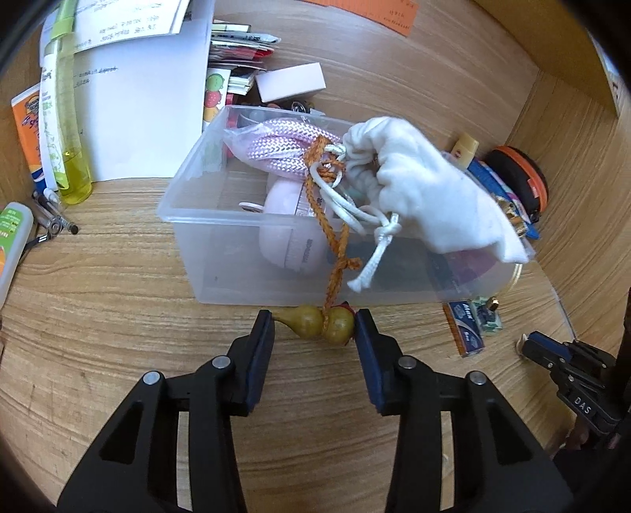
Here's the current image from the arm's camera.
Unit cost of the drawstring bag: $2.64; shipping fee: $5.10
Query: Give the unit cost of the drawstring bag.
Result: The unit cost of the drawstring bag is $2.64.
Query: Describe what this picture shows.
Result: A black two-fingered gripper reaches towards a clear plastic bin on a wooden surface, with a white drawstring pouch, a bundle of pink-and-white cord and a small gourd-like charm on an orange string in or hanging over the bin, and papers, bottles and other small items around it.
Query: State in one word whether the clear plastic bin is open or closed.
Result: Open
Query: Work out how far the white drawstring pouch near (426,185) is from the camera's viewpoint. [inches] Format: JSON
Result: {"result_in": 3}
